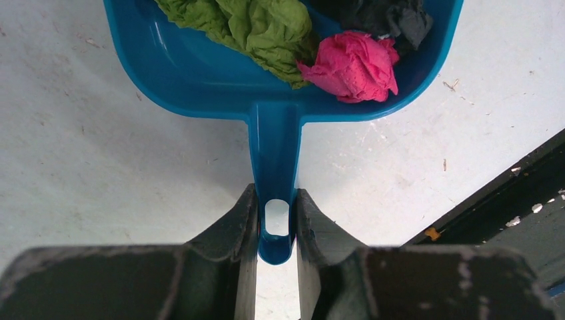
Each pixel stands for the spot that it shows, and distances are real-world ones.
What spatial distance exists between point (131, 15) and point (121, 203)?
0.101m

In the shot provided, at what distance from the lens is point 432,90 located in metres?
0.132

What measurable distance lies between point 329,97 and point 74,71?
0.117 meters

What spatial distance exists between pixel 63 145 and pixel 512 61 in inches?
8.64

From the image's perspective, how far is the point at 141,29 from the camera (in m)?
0.108

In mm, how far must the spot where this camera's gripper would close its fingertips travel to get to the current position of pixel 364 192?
45

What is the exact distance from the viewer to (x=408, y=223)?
0.161 meters

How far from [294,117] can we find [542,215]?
0.150 m

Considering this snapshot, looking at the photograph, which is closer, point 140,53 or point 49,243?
point 140,53

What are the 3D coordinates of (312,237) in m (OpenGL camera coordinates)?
(0.008, -0.023, -0.085)

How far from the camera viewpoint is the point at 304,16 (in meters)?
0.099

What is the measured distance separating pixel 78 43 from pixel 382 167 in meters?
0.155

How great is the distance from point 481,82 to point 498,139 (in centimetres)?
3.1

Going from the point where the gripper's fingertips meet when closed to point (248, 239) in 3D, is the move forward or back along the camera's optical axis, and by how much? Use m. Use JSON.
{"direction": "back", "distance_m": 0.056}

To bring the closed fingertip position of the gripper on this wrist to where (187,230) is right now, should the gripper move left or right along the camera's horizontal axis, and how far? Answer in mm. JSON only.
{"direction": "left", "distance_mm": 54}

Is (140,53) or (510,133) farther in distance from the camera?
(510,133)

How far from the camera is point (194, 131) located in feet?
0.466

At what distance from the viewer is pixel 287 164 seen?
11.9cm

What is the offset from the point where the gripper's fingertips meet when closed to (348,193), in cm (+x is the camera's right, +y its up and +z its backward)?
(3.6, 0.0, -0.5)

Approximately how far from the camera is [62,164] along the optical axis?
15.0 centimetres

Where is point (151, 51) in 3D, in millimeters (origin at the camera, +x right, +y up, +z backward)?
(-52, 44, -113)

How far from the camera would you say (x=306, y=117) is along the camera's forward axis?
0.349 ft

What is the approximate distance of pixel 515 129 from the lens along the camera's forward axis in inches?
5.47

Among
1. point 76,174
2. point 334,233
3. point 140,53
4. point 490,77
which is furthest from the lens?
point 76,174

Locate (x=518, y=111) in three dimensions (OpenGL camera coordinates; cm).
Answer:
(11.2, 2.4, -13.5)

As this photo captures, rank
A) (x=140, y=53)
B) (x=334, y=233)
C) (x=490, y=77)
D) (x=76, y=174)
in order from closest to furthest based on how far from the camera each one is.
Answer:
(x=334, y=233)
(x=140, y=53)
(x=490, y=77)
(x=76, y=174)
